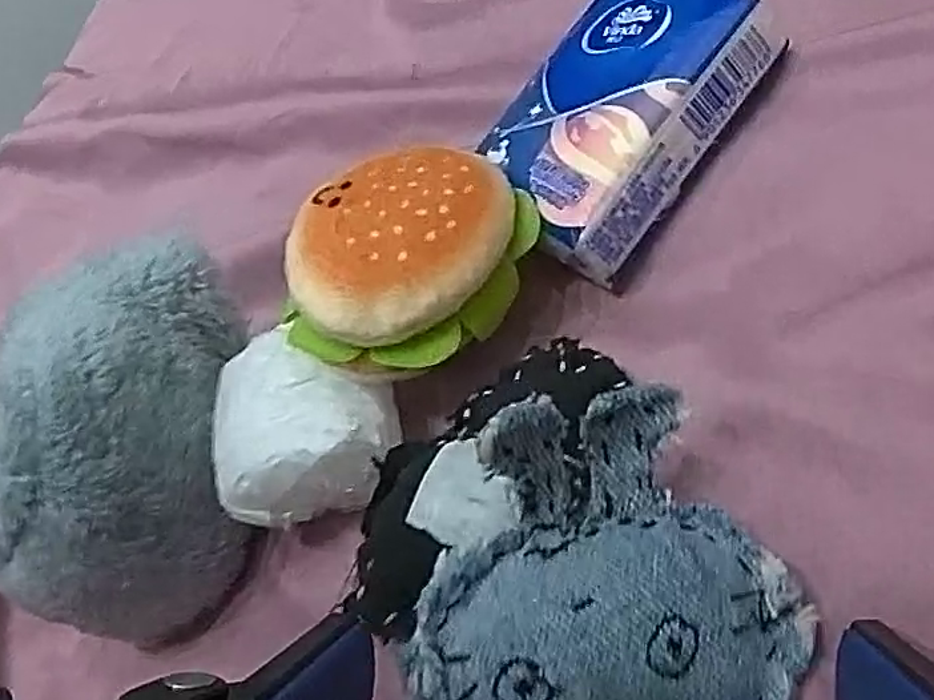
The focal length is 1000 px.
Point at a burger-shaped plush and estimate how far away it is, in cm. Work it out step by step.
Pixel: (401, 257)
Endpoints: (286, 244), (515, 268)
Apparent span = sqrt((515 - 286)^2 + (268 - 244)^2) = 230 px
Physical span ≈ 4.8 cm
Depth = focal length * physical span / apparent span = 1000 * 4.8 / 230 = 20.9 cm
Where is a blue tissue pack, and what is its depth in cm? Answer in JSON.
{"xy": [644, 83], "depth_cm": 20.4}
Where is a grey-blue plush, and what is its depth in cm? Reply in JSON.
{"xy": [97, 522], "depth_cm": 18.8}
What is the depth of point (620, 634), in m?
0.145
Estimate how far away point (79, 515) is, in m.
0.185
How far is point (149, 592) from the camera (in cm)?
20.5
